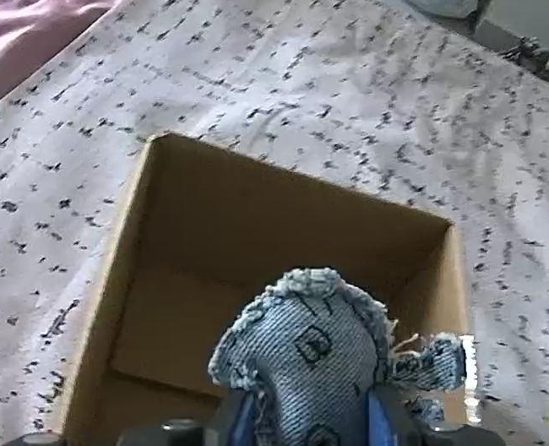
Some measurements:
Hey, which is nearer the camera, the surface at (376, 405) or the surface at (212, 125)? surface at (376, 405)
Length of the straight line joining the surface at (459, 56) and the surface at (144, 322)? Use centimeters. Just the number. 41.6
At what distance from the camera does the surface at (381, 160) appear? Use centimeters. Just the number. 44.8
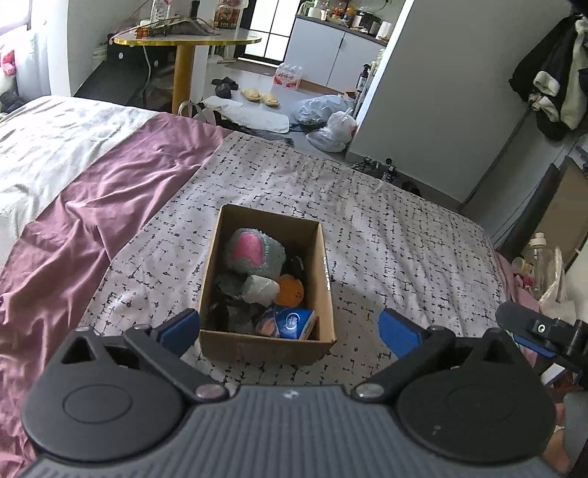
Hey, which is nearer the camera, the surface at (124, 160) or the surface at (334, 140)? surface at (124, 160)
Length of the straight line joining the surface at (290, 329) and the surface at (164, 234)? Use centimeters. Just the number. 27.5
At what distance from the camera does the surface at (83, 347) appear? Use centimeters. Just the number. 7.1
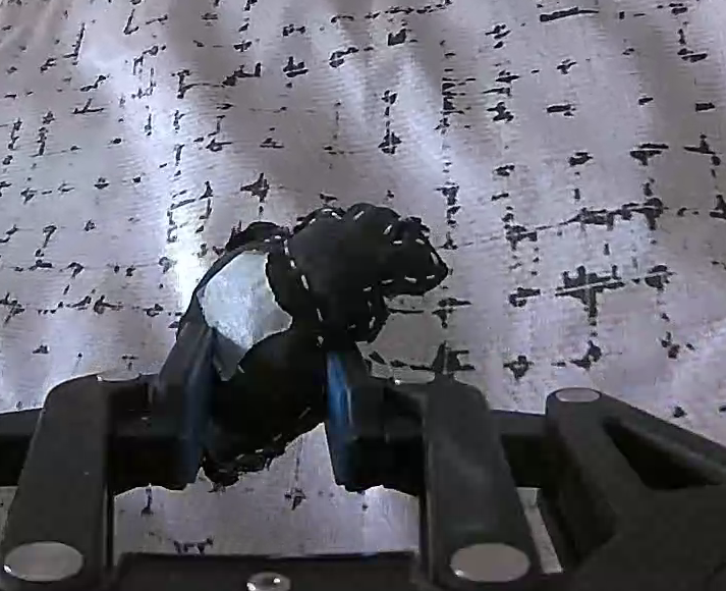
Hey, which is nearer the camera, the surface at (287, 381) or the surface at (318, 84)? surface at (287, 381)
Length of the straight line joining the surface at (287, 381) and the surface at (493, 317)? Use centimeters. Just the number. 10.4
At what distance from the camera does the surface at (310, 541) appear? Use centimeters. Just the number. 19.3
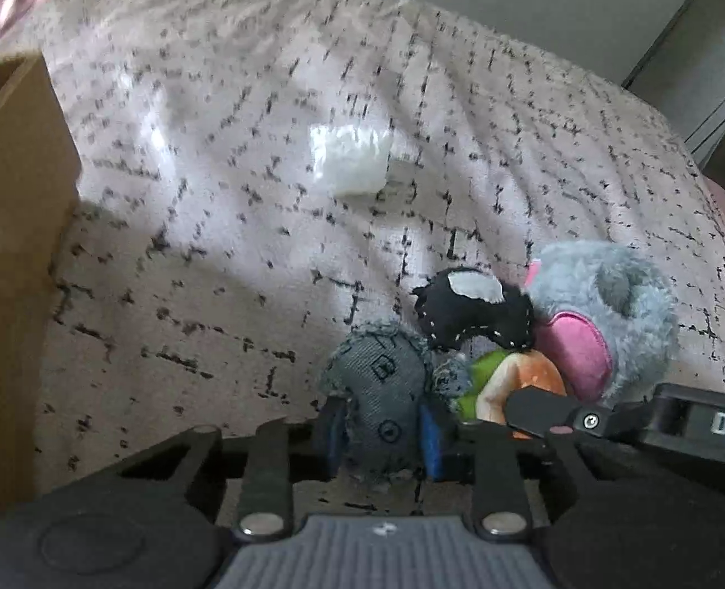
Length of the straight line joining the surface at (463, 37) and the surface at (633, 144)? Use centimeters. Just the number. 21.0
At what distance from the camera does the surface at (633, 144) appear? Use centimeters. Just the number. 34.1
